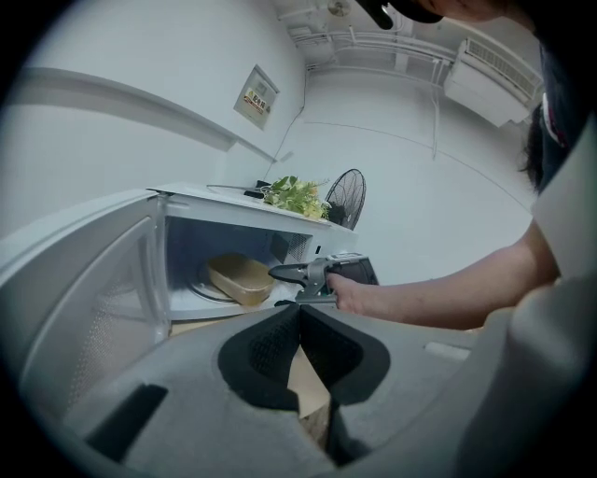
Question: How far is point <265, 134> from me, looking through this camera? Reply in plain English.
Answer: Somewhere near 1351 millimetres.

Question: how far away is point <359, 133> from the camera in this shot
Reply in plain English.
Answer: 1380 millimetres or so.

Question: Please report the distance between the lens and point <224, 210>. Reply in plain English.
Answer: The camera is 196 millimetres from point <224, 210>.

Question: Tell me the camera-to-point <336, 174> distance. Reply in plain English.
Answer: Maybe 1540 millimetres.

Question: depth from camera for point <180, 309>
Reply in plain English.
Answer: The depth is 207 millimetres.

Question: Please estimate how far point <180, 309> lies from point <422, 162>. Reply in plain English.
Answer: Around 2090 millimetres.

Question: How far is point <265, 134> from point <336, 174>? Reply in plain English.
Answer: Approximately 923 millimetres.

